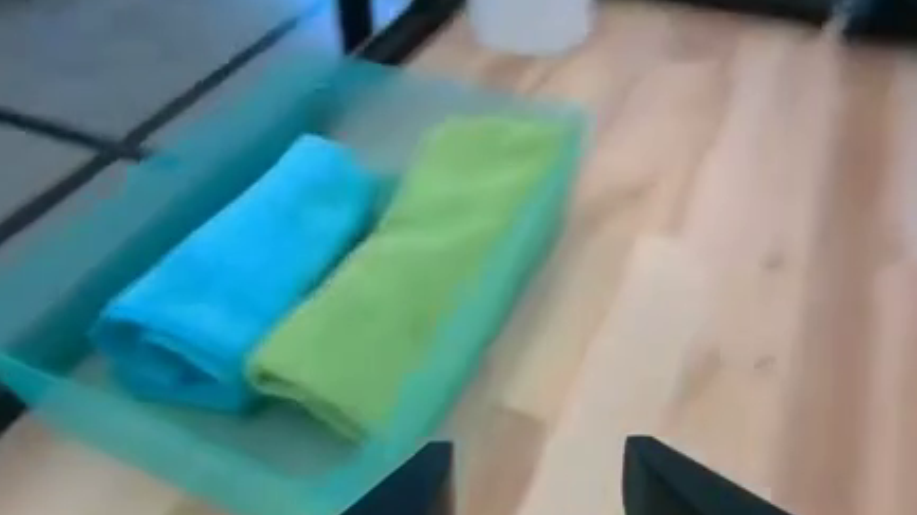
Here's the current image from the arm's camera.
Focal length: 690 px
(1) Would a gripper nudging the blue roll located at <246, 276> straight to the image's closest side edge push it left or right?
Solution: left
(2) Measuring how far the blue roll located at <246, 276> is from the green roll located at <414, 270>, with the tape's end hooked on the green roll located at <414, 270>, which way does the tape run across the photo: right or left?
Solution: left
